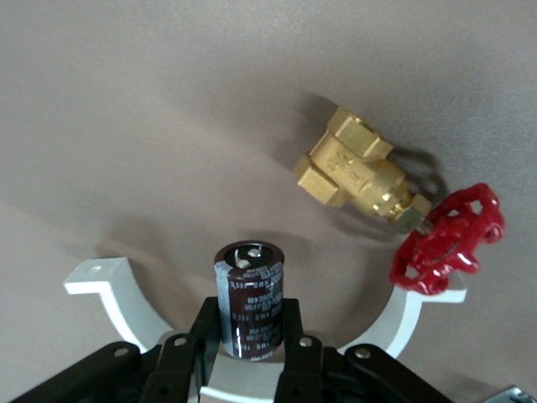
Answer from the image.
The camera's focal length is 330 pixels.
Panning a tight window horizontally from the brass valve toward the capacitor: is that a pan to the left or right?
Left
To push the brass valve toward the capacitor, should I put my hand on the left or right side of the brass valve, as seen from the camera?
Right
